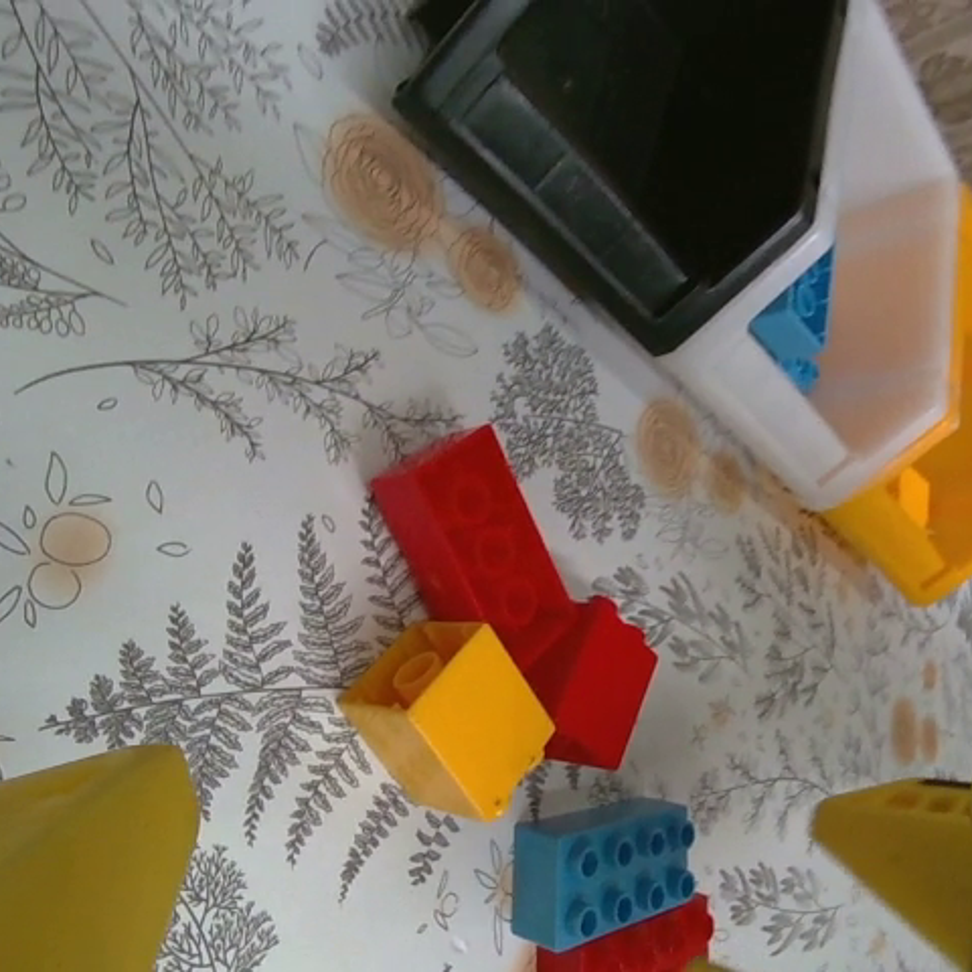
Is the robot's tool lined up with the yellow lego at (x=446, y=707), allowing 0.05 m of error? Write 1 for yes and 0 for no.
0
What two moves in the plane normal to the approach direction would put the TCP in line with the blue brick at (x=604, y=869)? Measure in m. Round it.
Right by 0.01 m / down by 0.13 m
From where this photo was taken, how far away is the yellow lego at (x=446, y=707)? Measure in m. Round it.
Around 0.19 m
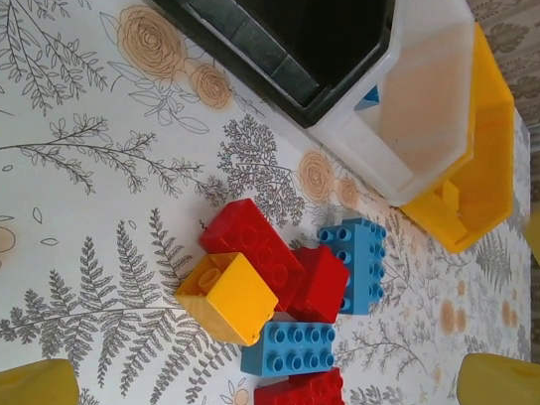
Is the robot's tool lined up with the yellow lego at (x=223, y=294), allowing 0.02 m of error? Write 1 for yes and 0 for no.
0
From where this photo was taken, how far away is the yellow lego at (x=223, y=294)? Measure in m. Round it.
Around 0.19 m
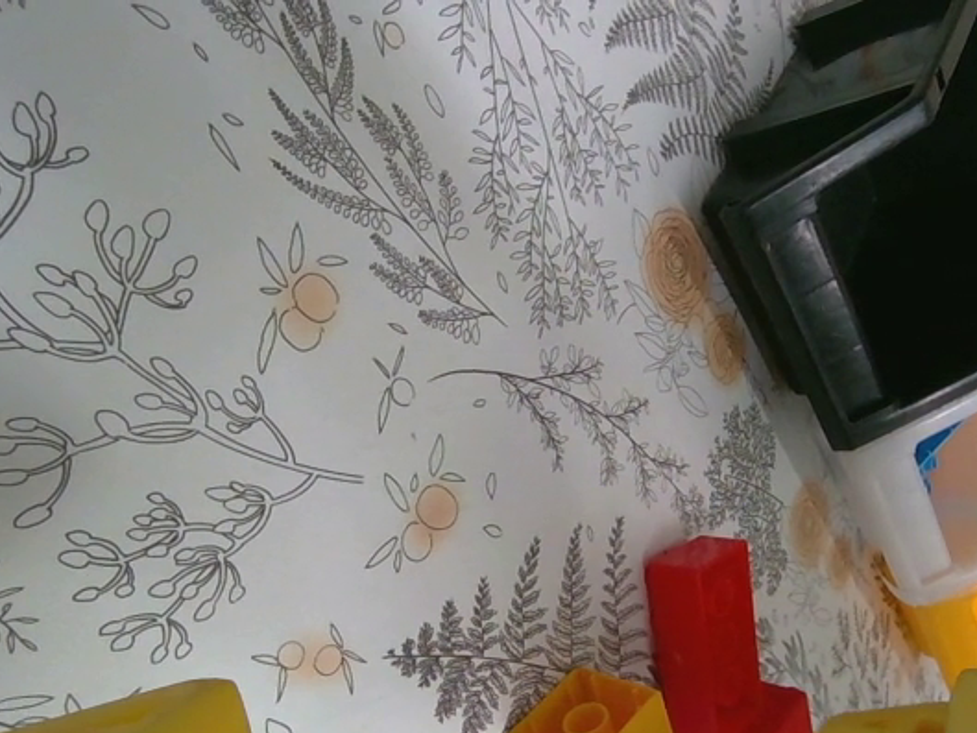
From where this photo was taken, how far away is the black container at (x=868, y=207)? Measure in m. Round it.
Around 0.38 m
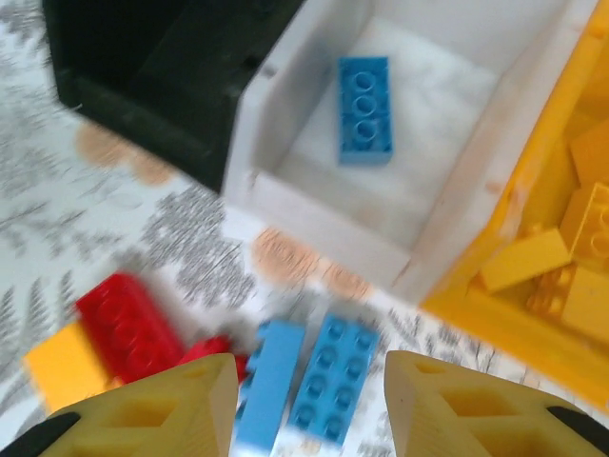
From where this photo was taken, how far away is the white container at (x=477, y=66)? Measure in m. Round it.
Around 0.25 m
